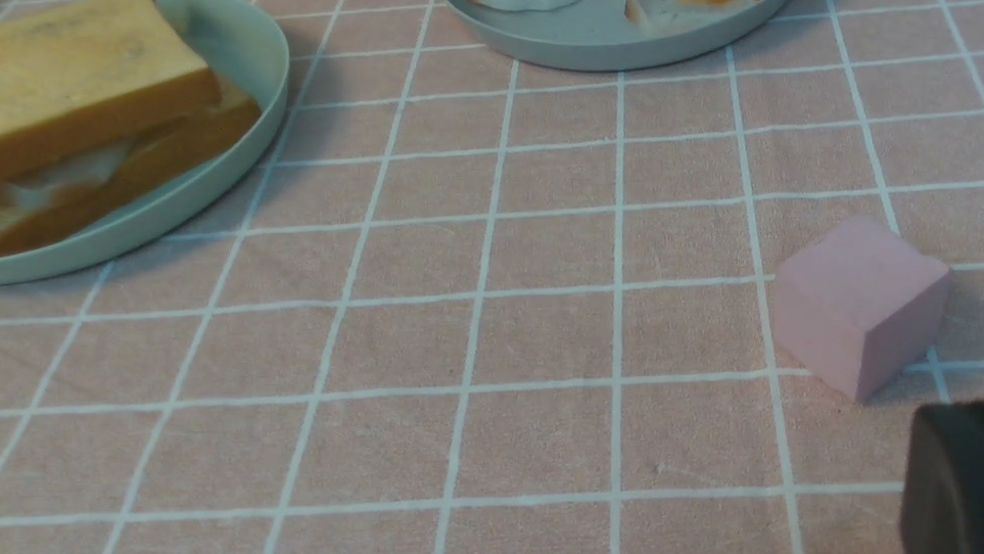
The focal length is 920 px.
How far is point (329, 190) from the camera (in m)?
0.366
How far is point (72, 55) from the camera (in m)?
0.376
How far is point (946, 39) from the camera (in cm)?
39.0
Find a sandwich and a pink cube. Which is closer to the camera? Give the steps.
Sandwich: at (62, 88), depth: about 35.4 cm
Pink cube: at (855, 303), depth: about 25.1 cm
Compare the depths: 25.1 < 35.4
Closer to the camera: pink cube
